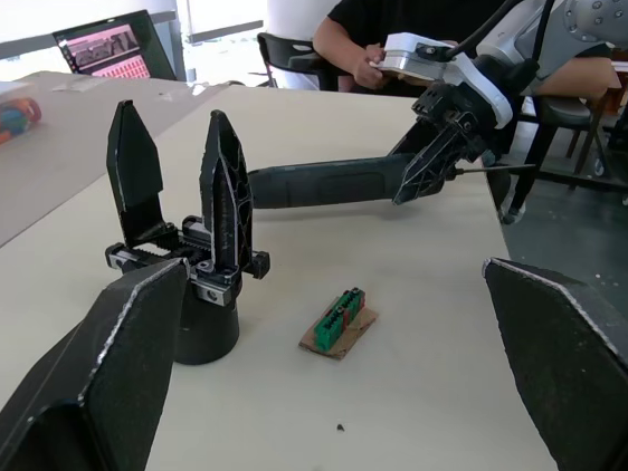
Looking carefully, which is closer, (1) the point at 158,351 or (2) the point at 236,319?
(1) the point at 158,351

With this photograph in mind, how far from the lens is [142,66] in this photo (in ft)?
3.503

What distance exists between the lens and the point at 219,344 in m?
0.250

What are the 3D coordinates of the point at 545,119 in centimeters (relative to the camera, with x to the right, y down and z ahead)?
(45.8, -22.8, 88.1)

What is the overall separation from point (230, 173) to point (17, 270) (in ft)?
0.751

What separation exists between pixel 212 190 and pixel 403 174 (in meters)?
0.219

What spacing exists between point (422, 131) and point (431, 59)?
2.35 inches

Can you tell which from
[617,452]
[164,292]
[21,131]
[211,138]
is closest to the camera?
[617,452]

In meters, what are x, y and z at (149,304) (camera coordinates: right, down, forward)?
(-0.029, 0.012, 0.077)

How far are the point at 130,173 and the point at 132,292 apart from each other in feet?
0.533

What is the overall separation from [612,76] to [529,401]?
3.511ft

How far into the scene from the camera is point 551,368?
7.7 cm

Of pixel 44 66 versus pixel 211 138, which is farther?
pixel 44 66

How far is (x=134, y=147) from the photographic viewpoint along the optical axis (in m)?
0.217

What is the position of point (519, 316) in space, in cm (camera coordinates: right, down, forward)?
(4.1, 1.6, 8.8)

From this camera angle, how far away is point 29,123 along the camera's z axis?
0.560 meters

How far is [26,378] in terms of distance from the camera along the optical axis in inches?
2.41

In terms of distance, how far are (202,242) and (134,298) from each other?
0.572 ft

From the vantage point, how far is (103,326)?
0.067 meters

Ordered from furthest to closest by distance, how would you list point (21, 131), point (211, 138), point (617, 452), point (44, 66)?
point (44, 66)
point (21, 131)
point (211, 138)
point (617, 452)

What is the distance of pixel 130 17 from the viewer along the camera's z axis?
1.046m

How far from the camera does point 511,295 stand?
0.092 metres

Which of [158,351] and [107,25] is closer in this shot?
[158,351]
